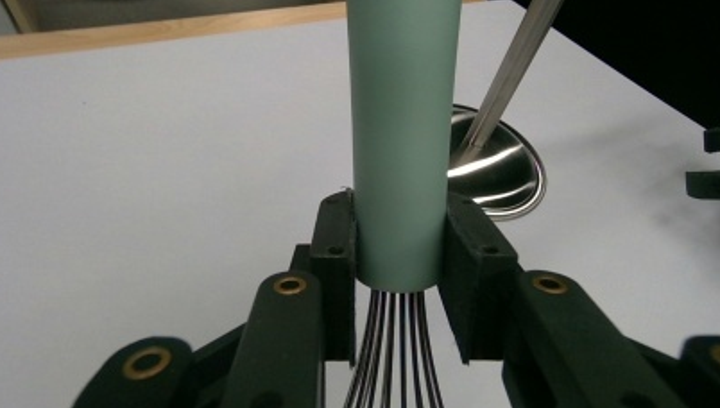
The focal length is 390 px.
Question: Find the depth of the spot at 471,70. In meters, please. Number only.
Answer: 0.459

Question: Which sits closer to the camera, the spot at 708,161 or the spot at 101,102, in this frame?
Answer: spot at 101,102

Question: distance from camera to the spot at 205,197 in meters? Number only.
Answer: 0.283

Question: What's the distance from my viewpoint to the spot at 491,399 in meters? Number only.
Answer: 0.229

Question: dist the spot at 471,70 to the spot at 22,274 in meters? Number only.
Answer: 0.452

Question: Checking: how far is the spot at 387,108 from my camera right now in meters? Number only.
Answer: 0.080

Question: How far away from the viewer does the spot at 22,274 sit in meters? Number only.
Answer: 0.226

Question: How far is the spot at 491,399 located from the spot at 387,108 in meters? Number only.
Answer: 0.214

